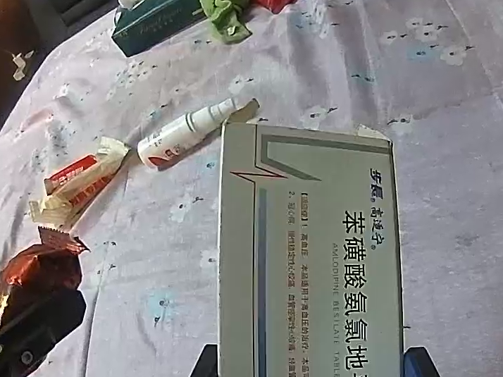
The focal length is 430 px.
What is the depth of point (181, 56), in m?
0.468
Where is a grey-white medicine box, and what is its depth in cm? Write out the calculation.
Location: (310, 313)
Edges: (218, 320), (402, 320)
Size in the image = 402 - 218 = 184 px
Actual size ≈ 4.6 cm
Depth = focal length · actual size / size in the image = 430 · 4.6 / 184 = 10.7 cm
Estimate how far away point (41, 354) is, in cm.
13.1
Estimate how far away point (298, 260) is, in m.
0.106
